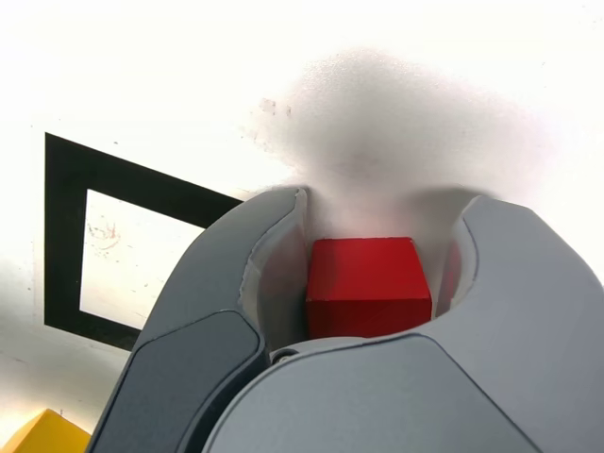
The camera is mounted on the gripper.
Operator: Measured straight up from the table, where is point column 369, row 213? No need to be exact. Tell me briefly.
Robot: It's 0 millimeters up.
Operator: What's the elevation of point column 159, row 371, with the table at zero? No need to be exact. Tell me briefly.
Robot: Its height is 90 millimeters.
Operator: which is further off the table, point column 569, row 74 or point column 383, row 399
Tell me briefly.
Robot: Point column 383, row 399 is higher.
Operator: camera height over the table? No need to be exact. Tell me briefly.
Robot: The camera is at 134 millimeters.
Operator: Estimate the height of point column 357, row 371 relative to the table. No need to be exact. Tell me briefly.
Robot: It's 93 millimeters up.
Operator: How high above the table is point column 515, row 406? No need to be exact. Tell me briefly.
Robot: It's 98 millimeters up.
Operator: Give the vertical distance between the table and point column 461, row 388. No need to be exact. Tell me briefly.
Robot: Its height is 95 millimeters.
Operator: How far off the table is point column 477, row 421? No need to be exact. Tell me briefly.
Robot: It's 100 millimeters up.
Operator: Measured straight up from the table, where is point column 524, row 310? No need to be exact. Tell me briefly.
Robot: It's 80 millimeters up.
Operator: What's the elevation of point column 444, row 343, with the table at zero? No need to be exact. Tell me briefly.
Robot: Its height is 88 millimeters.
